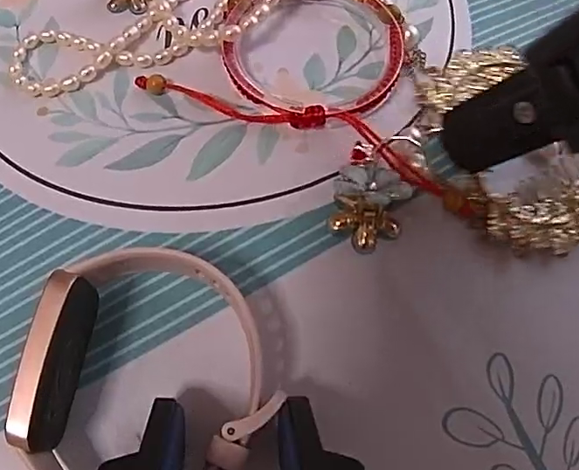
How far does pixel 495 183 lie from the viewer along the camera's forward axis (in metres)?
0.154

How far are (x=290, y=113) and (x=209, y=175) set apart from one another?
0.100 ft

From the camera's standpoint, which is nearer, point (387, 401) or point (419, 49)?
point (387, 401)

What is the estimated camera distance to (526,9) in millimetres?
190

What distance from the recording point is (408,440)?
5.00 inches

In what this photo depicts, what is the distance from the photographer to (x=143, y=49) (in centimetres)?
16.9

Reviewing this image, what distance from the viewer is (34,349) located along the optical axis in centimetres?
10.8

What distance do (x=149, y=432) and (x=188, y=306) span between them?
0.148 ft

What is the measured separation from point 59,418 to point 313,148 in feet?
0.335

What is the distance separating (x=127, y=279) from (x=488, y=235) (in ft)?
0.337

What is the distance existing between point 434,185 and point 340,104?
0.127 ft

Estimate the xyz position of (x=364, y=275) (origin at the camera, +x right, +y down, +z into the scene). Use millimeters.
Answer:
(20, 11, 143)

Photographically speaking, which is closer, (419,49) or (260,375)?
(260,375)

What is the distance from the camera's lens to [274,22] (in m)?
0.175

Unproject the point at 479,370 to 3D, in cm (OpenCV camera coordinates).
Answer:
(5.2, 3.6, 13.5)

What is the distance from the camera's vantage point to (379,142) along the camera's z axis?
6.09 inches

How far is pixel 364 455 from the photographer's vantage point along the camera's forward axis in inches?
4.92

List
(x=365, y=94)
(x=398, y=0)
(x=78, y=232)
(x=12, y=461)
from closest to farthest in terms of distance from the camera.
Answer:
(x=12, y=461), (x=78, y=232), (x=365, y=94), (x=398, y=0)

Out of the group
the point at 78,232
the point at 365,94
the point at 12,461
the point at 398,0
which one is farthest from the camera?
the point at 398,0

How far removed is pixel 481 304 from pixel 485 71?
3.10 inches

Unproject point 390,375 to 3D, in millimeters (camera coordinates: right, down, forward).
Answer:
(27, 36, 133)

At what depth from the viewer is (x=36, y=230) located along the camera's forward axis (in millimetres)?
142

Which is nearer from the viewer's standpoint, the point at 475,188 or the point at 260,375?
the point at 260,375
